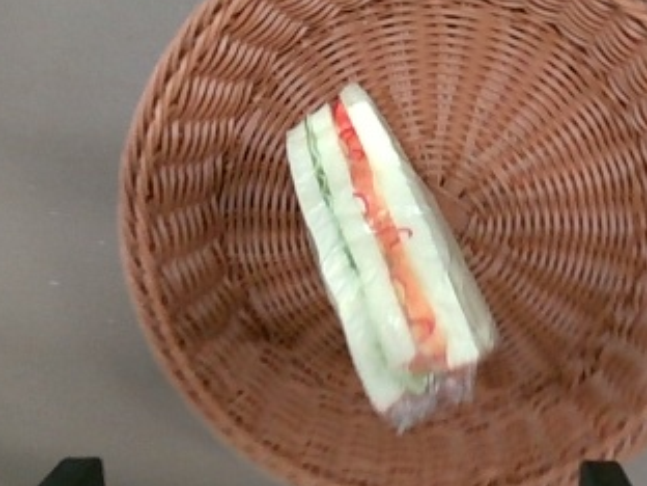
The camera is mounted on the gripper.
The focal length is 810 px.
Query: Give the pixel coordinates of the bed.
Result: not found
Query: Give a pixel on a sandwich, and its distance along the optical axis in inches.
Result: <386, 256>, 13.1 inches
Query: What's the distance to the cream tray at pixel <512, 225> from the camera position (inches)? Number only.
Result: not in view
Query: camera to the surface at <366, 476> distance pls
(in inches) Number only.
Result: 16.2
